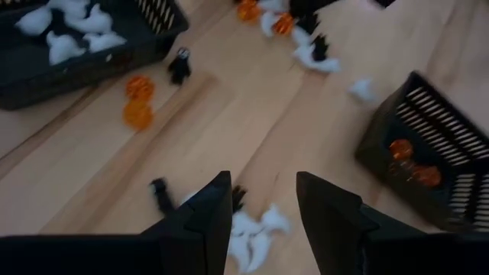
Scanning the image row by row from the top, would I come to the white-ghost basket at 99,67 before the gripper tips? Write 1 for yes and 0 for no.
1
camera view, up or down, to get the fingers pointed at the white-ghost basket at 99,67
up
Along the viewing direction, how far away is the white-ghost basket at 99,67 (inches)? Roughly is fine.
7
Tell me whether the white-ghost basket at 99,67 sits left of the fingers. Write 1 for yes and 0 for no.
1
